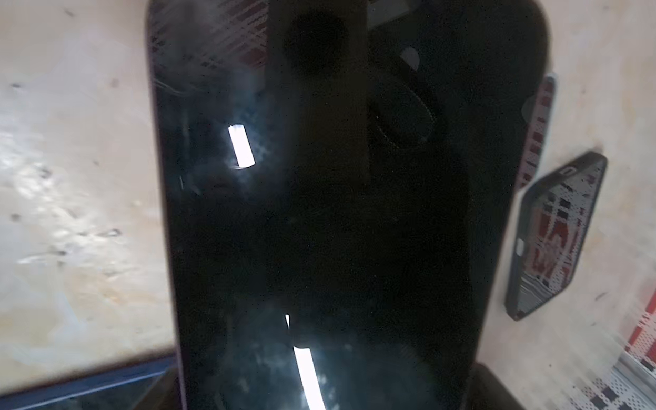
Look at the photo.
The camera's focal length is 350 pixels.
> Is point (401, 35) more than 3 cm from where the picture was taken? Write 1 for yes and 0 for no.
1
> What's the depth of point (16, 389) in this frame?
Roughly 16.0 cm.
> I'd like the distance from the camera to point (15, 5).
Roughly 9.2 cm.
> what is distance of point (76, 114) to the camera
Roughly 11.2 cm.
